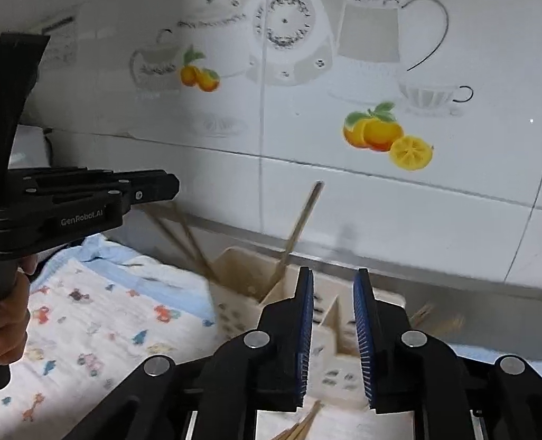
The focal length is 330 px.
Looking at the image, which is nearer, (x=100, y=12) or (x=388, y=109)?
(x=388, y=109)

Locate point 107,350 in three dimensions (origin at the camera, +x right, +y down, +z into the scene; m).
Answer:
(-0.237, 0.184, 0.391)

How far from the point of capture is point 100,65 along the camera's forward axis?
0.46 m

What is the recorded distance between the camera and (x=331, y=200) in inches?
15.11

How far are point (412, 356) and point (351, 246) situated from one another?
1.104 ft

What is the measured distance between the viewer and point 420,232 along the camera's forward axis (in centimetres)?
35.2

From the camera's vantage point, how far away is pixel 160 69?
40.6cm

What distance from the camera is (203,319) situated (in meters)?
0.45

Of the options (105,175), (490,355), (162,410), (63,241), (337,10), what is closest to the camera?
(162,410)

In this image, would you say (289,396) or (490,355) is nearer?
(289,396)

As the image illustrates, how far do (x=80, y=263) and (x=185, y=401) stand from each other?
0.60 meters

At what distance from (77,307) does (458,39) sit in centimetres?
63.3

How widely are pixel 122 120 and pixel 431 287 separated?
518 millimetres

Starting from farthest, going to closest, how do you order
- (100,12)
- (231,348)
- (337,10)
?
(100,12)
(337,10)
(231,348)

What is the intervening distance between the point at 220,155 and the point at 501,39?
0.36 m

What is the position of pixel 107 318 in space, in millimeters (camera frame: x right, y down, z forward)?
(-258, 153, 443)

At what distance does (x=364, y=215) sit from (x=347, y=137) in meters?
0.10

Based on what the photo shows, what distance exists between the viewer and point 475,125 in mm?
271

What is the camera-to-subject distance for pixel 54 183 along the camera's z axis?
188 millimetres

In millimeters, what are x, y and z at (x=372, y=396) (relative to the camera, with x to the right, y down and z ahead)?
(23, 44, 68)

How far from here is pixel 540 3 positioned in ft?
0.59

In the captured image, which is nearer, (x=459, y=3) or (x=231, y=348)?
(x=231, y=348)

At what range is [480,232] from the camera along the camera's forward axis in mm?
318
